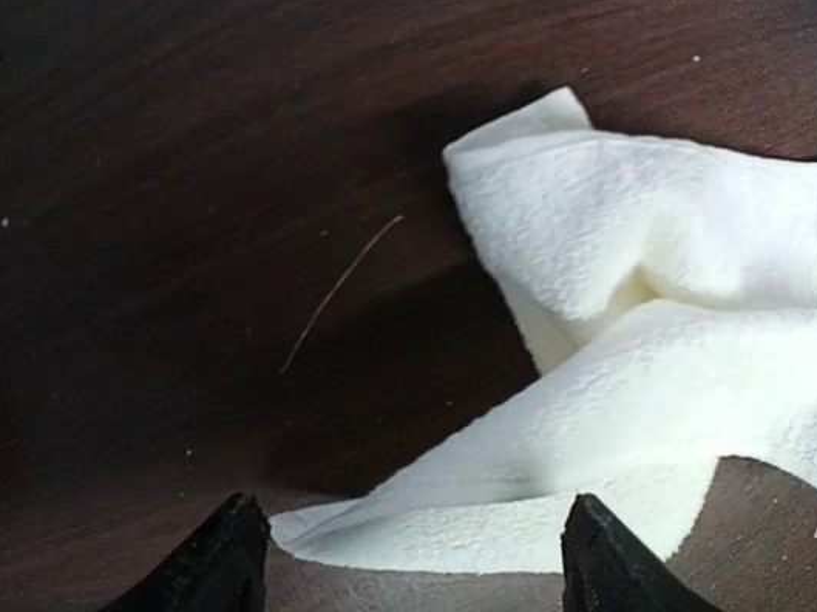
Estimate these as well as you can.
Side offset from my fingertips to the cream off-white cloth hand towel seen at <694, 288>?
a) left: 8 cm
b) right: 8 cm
b
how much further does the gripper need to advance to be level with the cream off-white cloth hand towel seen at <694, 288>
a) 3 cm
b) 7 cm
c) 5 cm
c
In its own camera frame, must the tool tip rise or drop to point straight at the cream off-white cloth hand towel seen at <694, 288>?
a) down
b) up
b
